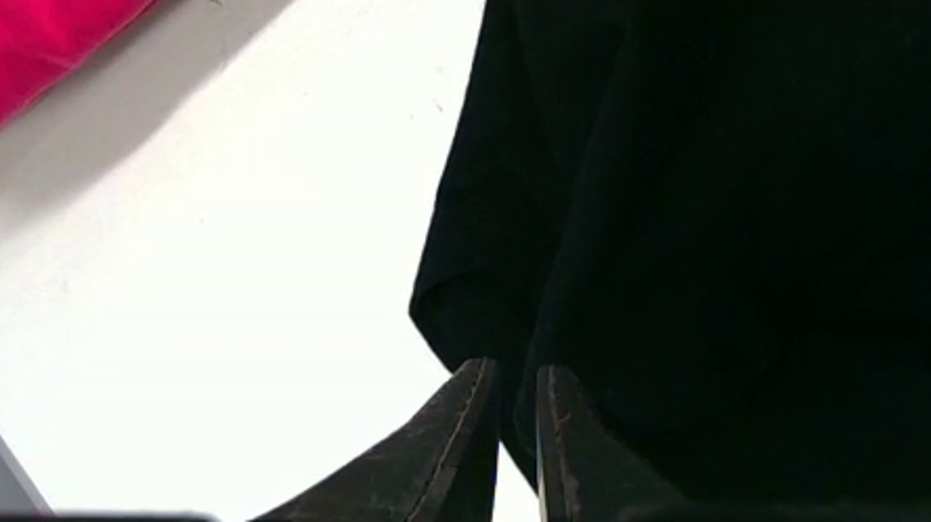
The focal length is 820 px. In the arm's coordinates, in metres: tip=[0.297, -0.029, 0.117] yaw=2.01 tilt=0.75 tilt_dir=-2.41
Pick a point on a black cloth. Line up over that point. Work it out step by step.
Black cloth: pixel (837, 162)
Where the gripper would land: (605, 298)
Error right in the image ≈ 0.060 m
Error up in the image ≈ 0.038 m
Image right, in the arm's axes = (cos(yaw), sin(yaw)) = (cos(2.01), sin(2.01)) = (-0.425, 0.905)
Image up, in the arm's axes = (-sin(yaw), cos(yaw)) = (-0.905, -0.425)
Move = error right · image right + error up · image up = 0.060 · (-0.425, 0.905) + 0.038 · (-0.905, -0.425) = (-0.060, 0.038) m
Target = tip + move = (0.297, -0.029) + (-0.060, 0.038) = (0.237, 0.009) m
Length of the move = √((-0.060)² + 0.038²) = 0.071 m
Lined up already (within 0.02 m)? 0.071 ≥ 0.02, so no
